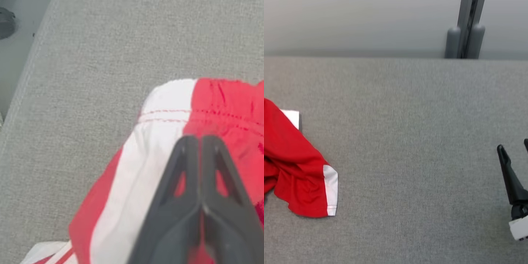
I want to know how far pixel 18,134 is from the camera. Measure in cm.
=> Approximately 33 centimetres.
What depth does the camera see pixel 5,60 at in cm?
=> Depth: 74 centimetres.
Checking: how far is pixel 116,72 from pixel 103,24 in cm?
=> About 6 centimetres apart.
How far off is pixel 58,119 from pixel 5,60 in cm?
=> 46 centimetres or so.
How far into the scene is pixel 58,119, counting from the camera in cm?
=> That's 33 centimetres.
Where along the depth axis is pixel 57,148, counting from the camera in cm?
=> Somewhere near 32 centimetres.
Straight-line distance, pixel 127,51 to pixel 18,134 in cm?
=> The distance is about 11 centimetres.
